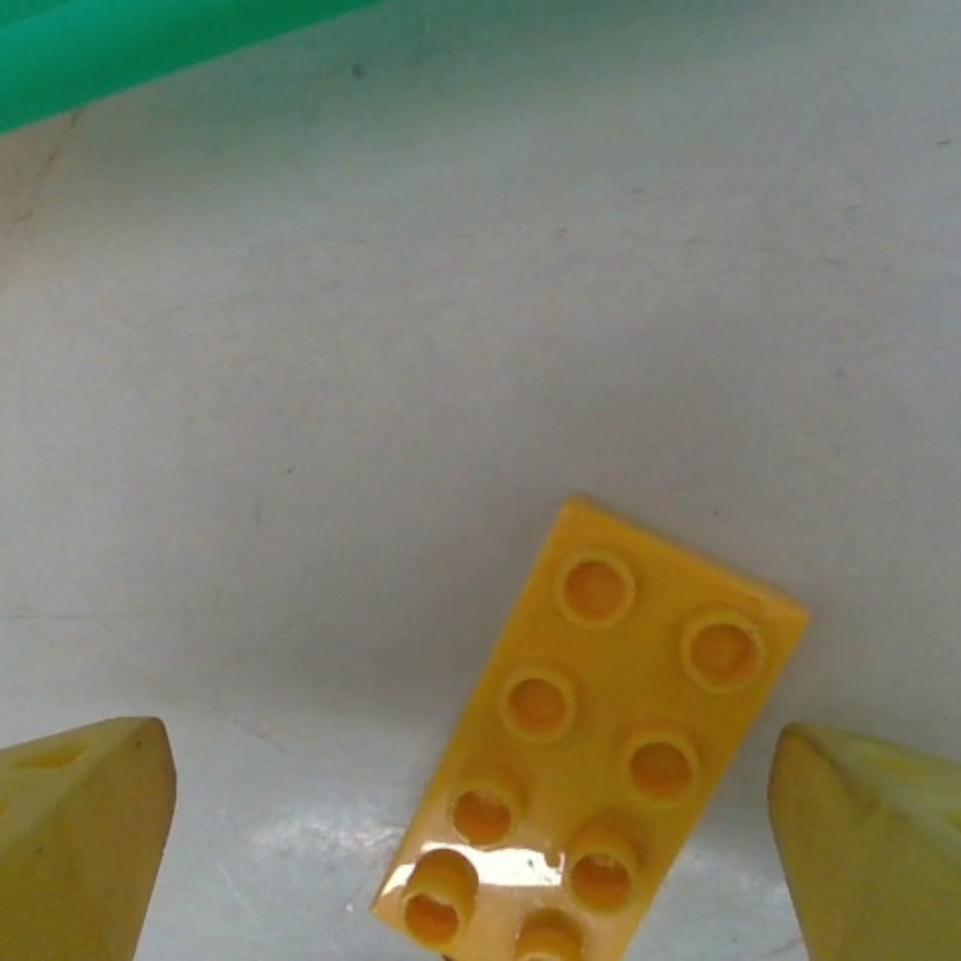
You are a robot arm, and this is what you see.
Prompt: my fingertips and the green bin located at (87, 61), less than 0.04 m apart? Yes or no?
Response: No.

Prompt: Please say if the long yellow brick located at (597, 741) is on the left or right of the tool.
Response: Right.

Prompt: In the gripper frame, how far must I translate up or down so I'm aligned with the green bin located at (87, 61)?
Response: 0.075 m up.

